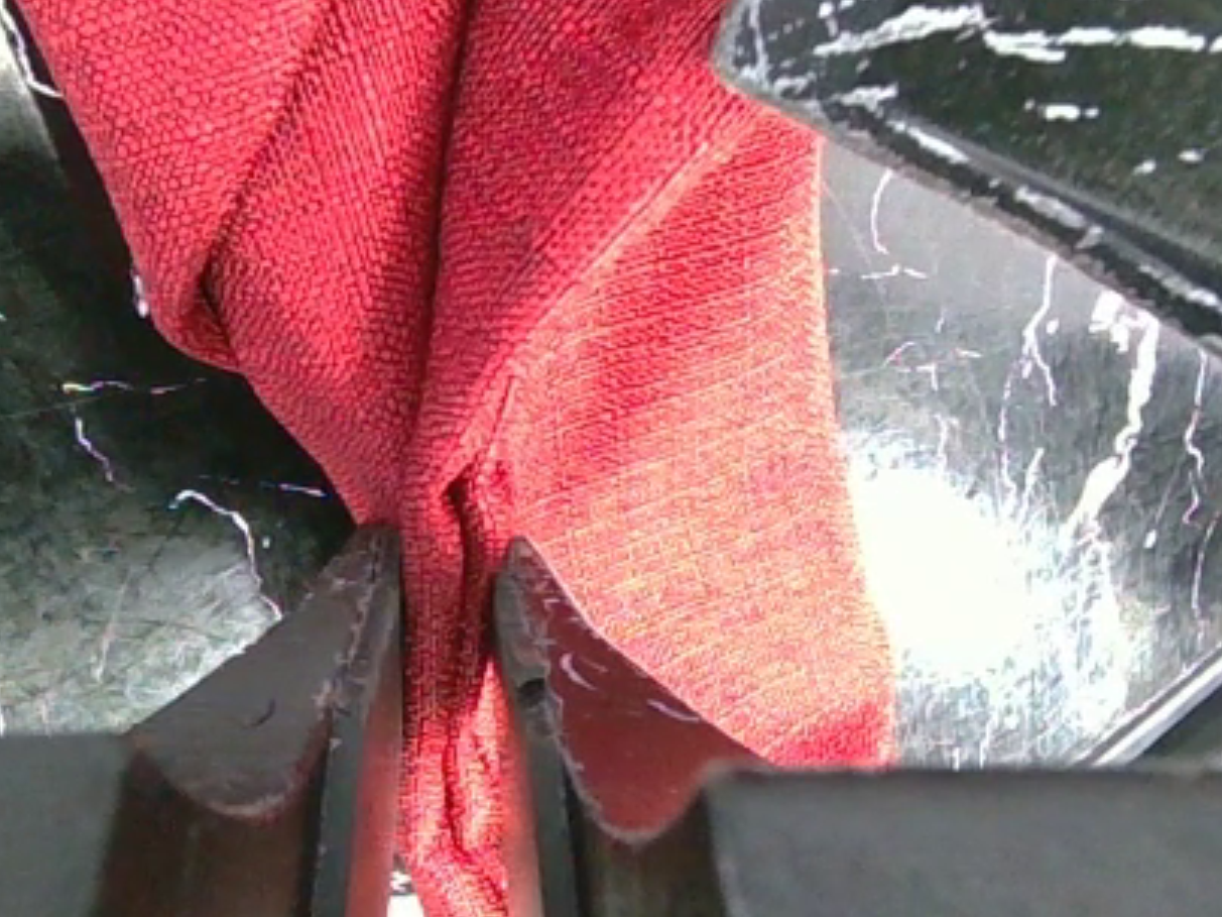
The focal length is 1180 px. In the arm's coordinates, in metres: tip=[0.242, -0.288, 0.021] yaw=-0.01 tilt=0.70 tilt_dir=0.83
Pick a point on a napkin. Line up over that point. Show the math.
Napkin: at (558, 249)
Going straight down, the gripper lands at: (455, 560)
Gap right in the image: about -0.001 m
Gap up in the image: about 0.045 m
Image right, in the arm's axes = (cos(yaw), sin(yaw)) = (cos(-0.01), sin(-0.01)) = (1.000, -0.010)
Image up, in the arm's axes = (-sin(yaw), cos(yaw)) = (0.010, 1.000)
Move = gap right * image right + gap up * image up = -0.001 * (1.000, -0.010) + 0.045 * (0.010, 1.000) = (-0.001, 0.045) m
Target = tip + move = (0.242, -0.288) + (-0.001, 0.045) = (0.241, -0.243) m
Length of the move = sqrt((-0.001)^2 + 0.045^2) = 0.045 m
Lined up before moving (within 0.02 m)? 0.045 >= 0.02, so no
